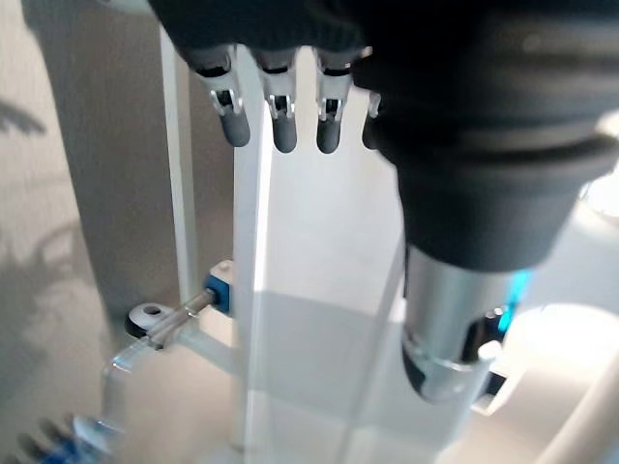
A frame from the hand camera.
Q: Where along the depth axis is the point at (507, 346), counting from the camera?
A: The point at (507, 346) sits about 12.4 in away.
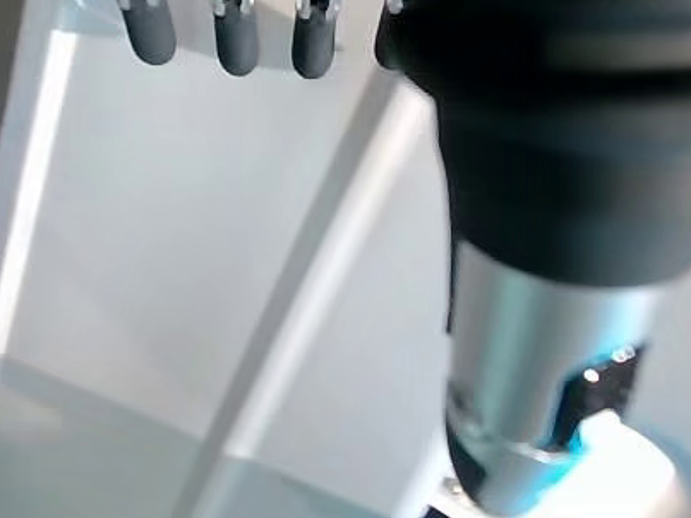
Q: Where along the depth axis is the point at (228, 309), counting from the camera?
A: The point at (228, 309) sits about 8.5 in away.
